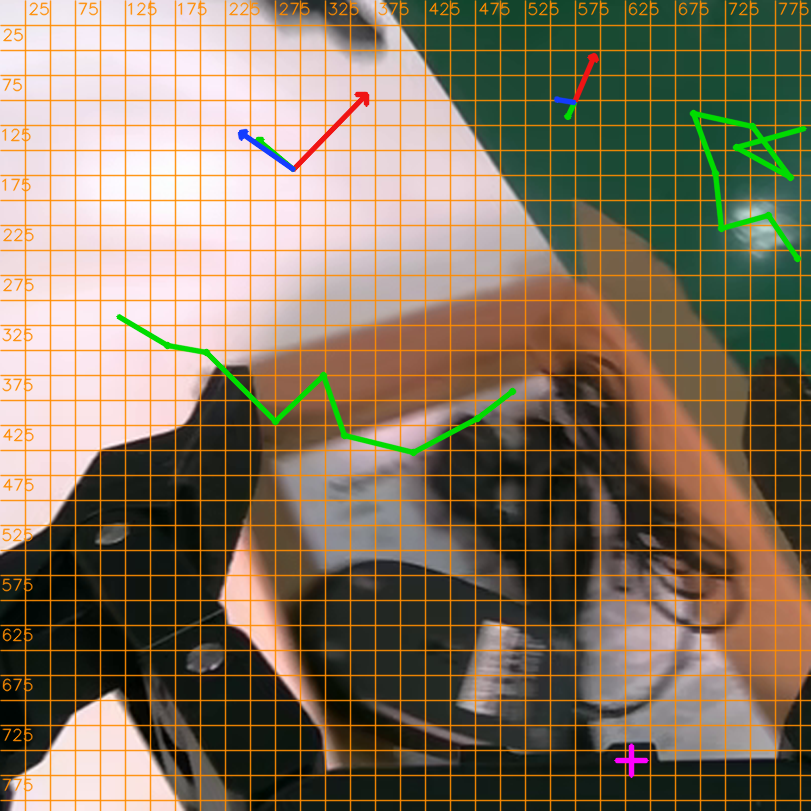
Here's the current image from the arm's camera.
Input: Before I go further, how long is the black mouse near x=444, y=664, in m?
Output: 0.103
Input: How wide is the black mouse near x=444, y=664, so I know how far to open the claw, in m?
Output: 0.058
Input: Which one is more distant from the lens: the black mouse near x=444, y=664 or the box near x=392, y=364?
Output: box
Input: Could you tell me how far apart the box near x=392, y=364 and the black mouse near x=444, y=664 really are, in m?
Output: 0.126
